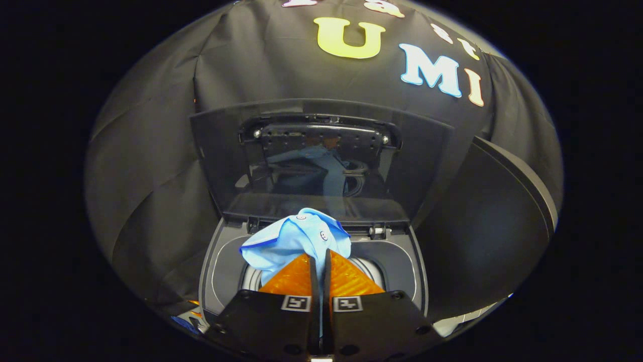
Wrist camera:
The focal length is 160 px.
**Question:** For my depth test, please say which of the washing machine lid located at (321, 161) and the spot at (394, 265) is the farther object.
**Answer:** spot at (394, 265)

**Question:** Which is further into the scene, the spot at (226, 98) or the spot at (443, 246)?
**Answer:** spot at (226, 98)

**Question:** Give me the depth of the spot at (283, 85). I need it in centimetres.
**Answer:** 49.8

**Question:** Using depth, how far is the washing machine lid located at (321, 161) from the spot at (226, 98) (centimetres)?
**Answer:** 54.8

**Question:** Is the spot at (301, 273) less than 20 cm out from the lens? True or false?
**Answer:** True

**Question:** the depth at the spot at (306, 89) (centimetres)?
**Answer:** 53.2

